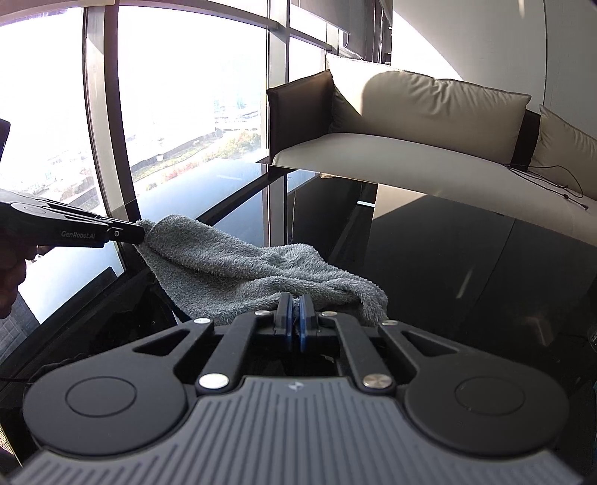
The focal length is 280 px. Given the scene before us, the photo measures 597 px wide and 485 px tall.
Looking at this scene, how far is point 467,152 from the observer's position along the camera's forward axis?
3.319 feet

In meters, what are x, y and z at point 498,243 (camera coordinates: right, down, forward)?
(0.288, 0.007, 0.324)

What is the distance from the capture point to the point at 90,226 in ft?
0.544

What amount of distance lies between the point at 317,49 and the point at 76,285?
3.363m

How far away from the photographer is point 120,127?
2.692 ft

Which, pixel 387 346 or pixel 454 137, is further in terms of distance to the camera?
pixel 454 137

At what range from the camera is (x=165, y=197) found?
0.434 m

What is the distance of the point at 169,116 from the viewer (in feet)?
4.044

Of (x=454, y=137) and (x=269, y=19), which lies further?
(x=269, y=19)

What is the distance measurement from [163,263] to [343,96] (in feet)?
3.836

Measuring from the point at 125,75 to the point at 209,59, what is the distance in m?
0.647

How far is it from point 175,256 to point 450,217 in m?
0.382

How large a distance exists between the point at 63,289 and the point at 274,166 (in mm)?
445

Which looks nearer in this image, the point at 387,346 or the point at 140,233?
the point at 387,346

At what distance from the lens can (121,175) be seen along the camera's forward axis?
2.908ft

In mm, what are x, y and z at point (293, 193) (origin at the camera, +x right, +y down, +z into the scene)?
(-8, -71, 442)

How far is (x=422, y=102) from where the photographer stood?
0.992 meters

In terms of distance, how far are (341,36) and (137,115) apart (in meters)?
3.022

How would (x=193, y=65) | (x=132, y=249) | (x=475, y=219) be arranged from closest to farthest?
(x=132, y=249) < (x=475, y=219) < (x=193, y=65)

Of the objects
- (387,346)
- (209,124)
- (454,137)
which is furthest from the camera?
(209,124)

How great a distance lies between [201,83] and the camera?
1.385 m

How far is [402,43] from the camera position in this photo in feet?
3.739

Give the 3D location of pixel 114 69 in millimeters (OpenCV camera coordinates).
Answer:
(-666, -609, 694)
